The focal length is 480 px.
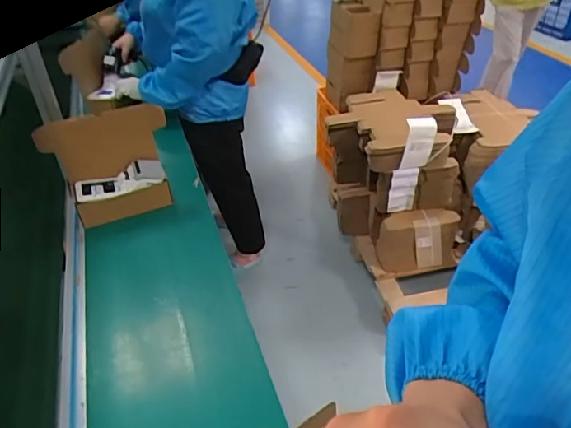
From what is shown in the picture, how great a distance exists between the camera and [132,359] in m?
0.884

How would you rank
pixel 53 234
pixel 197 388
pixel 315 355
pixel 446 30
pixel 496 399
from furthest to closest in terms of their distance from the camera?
pixel 446 30 > pixel 315 355 > pixel 53 234 > pixel 197 388 > pixel 496 399

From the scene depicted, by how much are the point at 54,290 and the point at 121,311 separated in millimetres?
139

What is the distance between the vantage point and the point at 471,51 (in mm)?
2440

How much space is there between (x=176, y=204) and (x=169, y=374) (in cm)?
47.0

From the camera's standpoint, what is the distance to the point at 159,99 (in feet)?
5.265

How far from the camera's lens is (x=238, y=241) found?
209.9cm

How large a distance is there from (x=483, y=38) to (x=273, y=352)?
194.8 centimetres

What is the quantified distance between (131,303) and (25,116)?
50.3 cm

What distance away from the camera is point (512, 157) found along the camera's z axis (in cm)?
35.2

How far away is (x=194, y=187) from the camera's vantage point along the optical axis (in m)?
1.300

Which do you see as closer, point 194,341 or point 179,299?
point 194,341

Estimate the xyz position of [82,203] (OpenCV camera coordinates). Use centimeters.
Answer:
(-48.6, -2.5, 115.0)

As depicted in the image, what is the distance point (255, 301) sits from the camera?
195.3 centimetres

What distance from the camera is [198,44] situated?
1.464 m

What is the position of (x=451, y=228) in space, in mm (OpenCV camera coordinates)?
(637, 55, 1838)

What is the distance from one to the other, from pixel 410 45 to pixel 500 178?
217.1 centimetres

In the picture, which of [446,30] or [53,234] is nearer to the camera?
[53,234]

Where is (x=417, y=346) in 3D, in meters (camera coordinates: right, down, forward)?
(0.094, 0.095, 0.343)

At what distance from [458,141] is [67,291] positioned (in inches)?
64.75

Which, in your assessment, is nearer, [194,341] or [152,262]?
[194,341]

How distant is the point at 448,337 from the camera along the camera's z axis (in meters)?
0.331

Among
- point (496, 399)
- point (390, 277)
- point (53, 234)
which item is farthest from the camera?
point (390, 277)
